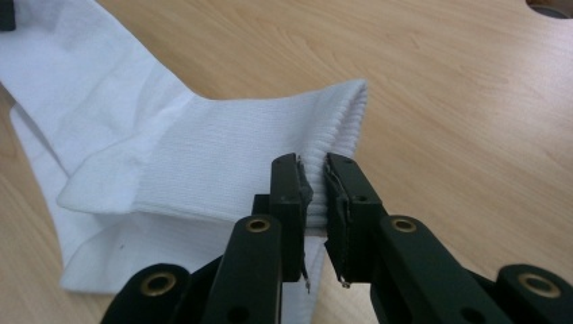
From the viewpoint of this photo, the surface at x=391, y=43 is 260mm away.
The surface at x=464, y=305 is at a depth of 47mm.
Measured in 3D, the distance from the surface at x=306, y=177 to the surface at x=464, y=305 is 57mm.
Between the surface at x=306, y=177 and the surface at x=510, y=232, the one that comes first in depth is the surface at x=306, y=177.
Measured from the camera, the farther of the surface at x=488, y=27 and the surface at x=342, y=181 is the surface at x=488, y=27.
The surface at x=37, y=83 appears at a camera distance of 204mm.
